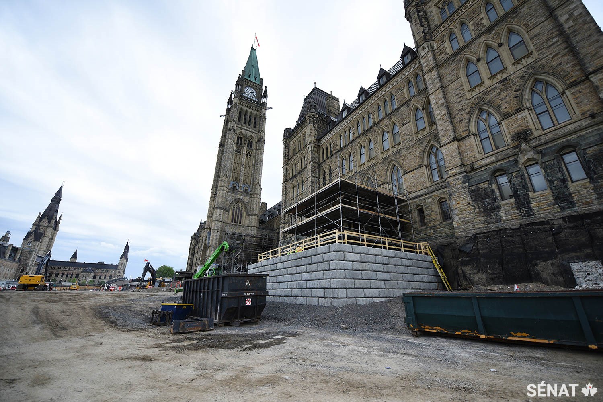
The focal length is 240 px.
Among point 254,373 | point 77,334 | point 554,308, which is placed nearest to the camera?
point 254,373

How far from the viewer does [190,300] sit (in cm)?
1264

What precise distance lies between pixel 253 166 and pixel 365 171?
37174 millimetres

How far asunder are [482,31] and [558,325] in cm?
1807

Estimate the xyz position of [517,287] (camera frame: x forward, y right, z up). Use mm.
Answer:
(10672, 9494, -3806)

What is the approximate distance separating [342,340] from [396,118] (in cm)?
1926

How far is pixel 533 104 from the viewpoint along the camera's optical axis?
12898 millimetres

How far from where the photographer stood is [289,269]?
15.0 meters

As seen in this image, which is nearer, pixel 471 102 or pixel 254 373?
pixel 254 373

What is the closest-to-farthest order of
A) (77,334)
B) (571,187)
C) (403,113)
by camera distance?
1. (77,334)
2. (571,187)
3. (403,113)

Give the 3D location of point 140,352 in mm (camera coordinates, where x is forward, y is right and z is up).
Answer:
(5832, -3866, -3634)

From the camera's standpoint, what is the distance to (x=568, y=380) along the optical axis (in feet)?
12.1

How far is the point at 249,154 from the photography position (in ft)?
184

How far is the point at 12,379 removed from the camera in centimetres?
391

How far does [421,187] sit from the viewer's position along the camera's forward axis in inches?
710

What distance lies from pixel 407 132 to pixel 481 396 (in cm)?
1956

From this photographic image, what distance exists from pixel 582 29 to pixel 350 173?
645 inches

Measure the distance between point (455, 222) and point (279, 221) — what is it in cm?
3571

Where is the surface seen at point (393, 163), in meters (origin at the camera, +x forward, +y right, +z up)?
(20.50, 7.79, 3.21)

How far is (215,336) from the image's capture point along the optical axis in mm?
7902

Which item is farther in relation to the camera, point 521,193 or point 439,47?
point 439,47

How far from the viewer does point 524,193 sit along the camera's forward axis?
12250mm

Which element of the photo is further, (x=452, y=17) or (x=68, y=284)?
(x=68, y=284)
